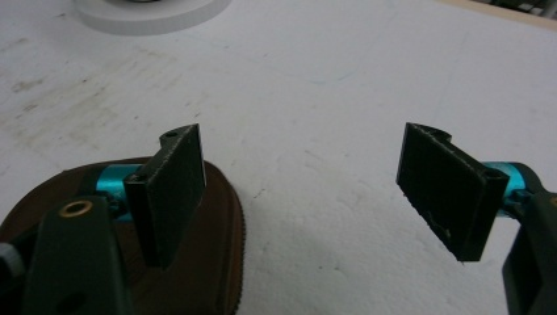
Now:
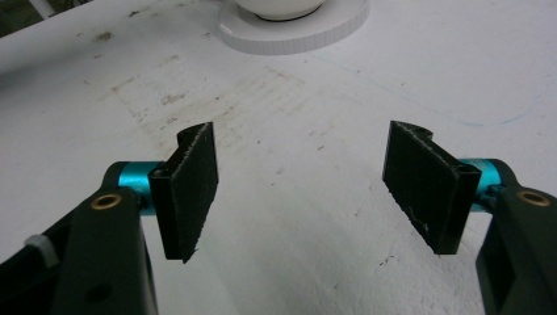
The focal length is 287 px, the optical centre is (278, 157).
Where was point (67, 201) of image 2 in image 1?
out of view
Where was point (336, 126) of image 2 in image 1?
[210, 95]
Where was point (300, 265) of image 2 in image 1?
hidden
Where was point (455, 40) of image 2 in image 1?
[304, 18]
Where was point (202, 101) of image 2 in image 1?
[67, 85]
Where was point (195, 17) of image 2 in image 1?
out of view
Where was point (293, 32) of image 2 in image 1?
[161, 12]
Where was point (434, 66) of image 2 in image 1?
[289, 39]
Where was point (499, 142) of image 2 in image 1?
[337, 93]
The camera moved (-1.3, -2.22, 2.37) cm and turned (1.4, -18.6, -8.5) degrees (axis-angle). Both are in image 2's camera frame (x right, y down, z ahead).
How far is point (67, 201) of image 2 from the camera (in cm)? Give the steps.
In image 1: out of view, so can't triangulate
Estimated depth ≈ 19.7 cm
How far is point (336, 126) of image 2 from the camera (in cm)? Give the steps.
In image 1: (210, 95)
Lens distortion: small
Corrected for the turn = (210, 95) rotated by (-1.4, 18.6, 8.5) degrees = (313, 101)
Disparity in y = 101 − 126 = -25 px
Pixels from centre = 101 − 157 = -56 px
Depth = (focal length × move down − pixels from centre × move ahead) / disparity = (287 × (-2.22) − (-56) × 2.37) / (-25) = (-637.14 − (-132.72)) / (-25) = -504.42 / (-25) = 20.2 cm
